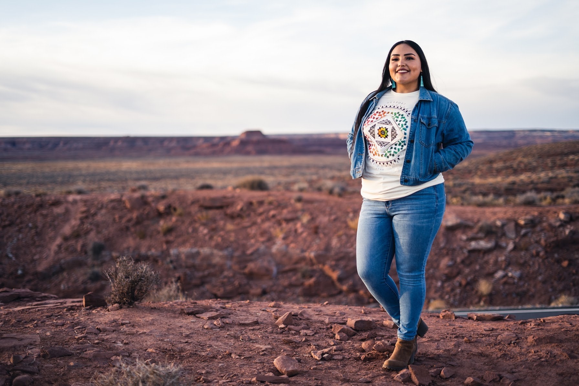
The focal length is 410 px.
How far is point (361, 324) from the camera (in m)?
3.852
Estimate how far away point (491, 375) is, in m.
2.781
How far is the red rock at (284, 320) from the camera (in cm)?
400.0
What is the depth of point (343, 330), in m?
3.717
